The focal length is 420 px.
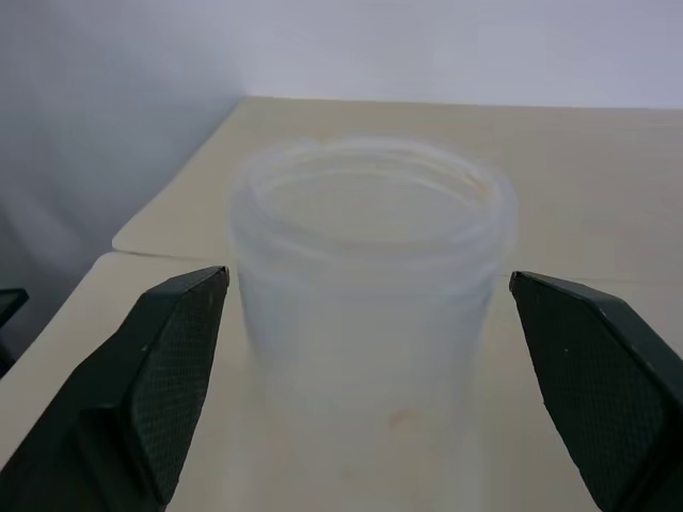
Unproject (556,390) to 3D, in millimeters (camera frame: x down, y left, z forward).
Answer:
(26, -42, 81)

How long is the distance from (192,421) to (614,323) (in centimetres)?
7.5

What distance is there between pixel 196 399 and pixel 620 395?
0.237 ft

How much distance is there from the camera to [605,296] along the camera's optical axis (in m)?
0.075

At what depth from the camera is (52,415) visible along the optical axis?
2.14 inches

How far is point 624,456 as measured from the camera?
0.206 feet

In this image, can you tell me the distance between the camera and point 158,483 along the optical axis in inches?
2.50

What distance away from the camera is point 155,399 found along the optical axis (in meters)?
0.062

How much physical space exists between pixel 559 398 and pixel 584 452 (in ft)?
0.035

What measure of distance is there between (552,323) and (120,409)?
78 mm

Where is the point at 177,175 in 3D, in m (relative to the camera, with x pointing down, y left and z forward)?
(-0.073, 0.145, 0.369)

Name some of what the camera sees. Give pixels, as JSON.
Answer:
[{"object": "bottle", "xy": [369, 308]}]

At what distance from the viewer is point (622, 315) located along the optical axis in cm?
7.0

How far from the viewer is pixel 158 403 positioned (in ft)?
0.208

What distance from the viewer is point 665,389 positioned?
0.186 feet
